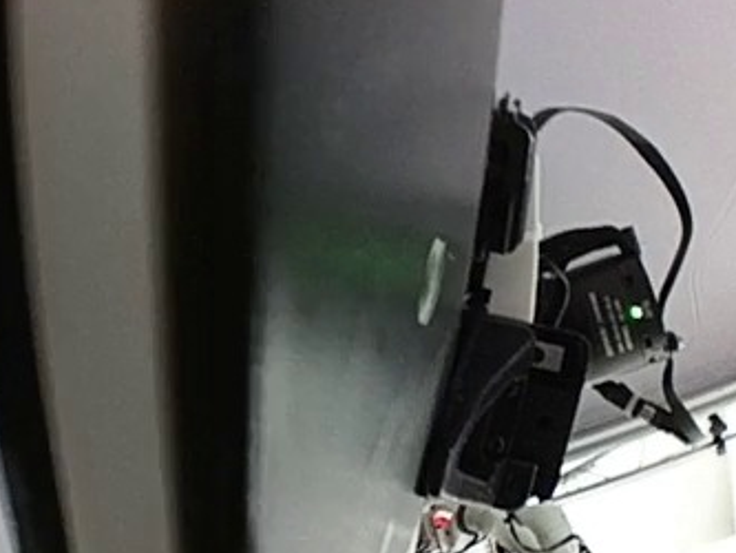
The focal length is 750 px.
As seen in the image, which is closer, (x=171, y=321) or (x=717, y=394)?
(x=171, y=321)

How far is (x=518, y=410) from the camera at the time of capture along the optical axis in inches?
10.63

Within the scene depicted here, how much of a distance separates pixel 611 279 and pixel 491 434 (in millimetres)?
112

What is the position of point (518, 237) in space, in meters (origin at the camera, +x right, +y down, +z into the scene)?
(0.053, -0.013, 0.260)

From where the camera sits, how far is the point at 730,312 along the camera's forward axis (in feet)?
2.665

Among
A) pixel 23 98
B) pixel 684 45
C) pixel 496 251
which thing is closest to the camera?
pixel 23 98

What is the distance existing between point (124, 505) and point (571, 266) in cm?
30.8

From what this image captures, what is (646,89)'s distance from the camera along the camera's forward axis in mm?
734

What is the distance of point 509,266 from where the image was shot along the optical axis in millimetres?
270

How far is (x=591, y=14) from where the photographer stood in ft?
2.327

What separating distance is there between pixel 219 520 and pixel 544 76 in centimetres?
73.3

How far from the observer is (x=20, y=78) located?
0.124 feet

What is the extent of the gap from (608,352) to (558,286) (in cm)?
3.7

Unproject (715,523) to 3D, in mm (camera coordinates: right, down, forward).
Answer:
(2490, 1706, 4775)

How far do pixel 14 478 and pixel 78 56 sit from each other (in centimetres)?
3.1

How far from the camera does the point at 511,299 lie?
27.5 cm

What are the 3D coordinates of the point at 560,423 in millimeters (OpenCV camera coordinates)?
(72, 54, 271)

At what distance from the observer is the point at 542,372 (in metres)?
0.273

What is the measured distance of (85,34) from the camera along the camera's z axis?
3.8cm

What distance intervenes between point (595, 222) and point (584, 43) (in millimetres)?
186

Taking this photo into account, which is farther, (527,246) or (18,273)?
(527,246)

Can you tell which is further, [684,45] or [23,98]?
[684,45]

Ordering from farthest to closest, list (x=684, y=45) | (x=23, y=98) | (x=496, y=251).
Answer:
1. (x=684, y=45)
2. (x=496, y=251)
3. (x=23, y=98)
